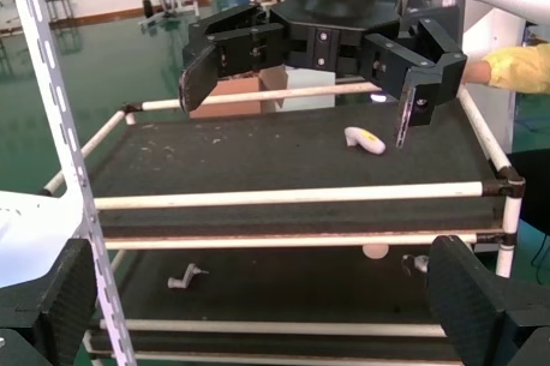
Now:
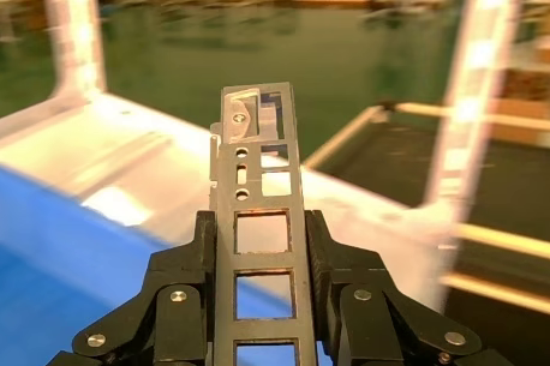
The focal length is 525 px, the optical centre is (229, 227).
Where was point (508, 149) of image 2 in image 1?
[237, 122]
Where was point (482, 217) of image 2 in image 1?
[207, 184]
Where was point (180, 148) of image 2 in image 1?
out of view
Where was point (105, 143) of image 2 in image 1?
out of view
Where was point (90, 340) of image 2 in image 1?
on the gripper
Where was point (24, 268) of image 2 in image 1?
out of view
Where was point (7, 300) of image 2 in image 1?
out of view
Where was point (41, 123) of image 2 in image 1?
out of view
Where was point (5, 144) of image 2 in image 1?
out of view
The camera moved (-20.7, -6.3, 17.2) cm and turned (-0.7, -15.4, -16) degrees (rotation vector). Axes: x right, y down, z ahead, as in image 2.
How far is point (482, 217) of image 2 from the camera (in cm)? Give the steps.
Match in image 1: (207, 184)
Lens distortion: small
With the camera's turn undone = (207, 184) rotated by (0.7, 15.4, 16) degrees = (363, 192)
Parallax in x = 363 - 482 = -119 px
Pixels from centre = 363 - 229 = 134 px
Depth = (focal length × move right - pixels from centre × move ahead) / parallax = (525 × (-20.7) - 134 × 17.2) / (-119) = (-10867.5 - 2304.8) / (-119) = -13172.3 / (-119) = 110.7 cm
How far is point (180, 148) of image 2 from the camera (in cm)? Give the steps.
Match in image 1: out of view, so can't triangulate
Depth ≈ 65.3 cm
